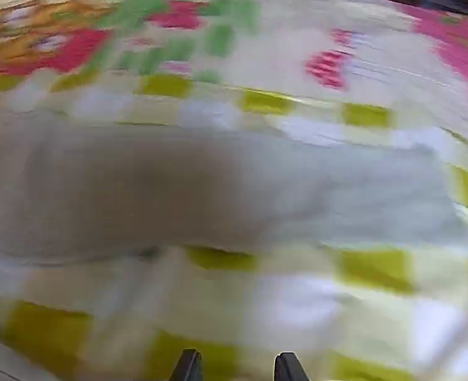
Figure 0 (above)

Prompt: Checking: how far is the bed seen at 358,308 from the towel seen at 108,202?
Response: about 208 mm

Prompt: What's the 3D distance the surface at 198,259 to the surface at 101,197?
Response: about 101 mm

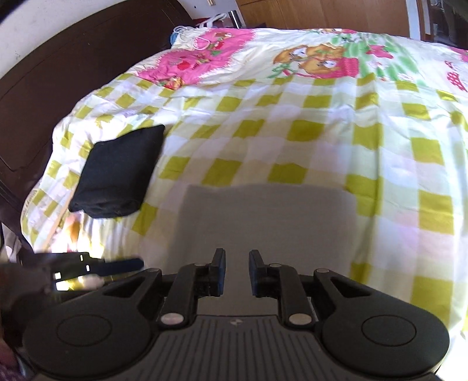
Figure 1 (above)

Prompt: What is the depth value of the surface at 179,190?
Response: about 355 mm

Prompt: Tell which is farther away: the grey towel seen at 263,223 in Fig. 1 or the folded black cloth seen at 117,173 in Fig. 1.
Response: the folded black cloth

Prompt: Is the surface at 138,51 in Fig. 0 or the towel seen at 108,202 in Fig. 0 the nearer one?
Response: the towel seen at 108,202 in Fig. 0

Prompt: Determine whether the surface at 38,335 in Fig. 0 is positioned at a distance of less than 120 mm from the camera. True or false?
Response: false

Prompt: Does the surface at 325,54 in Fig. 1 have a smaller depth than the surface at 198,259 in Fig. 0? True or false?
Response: false

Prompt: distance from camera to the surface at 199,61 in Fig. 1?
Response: about 778 mm

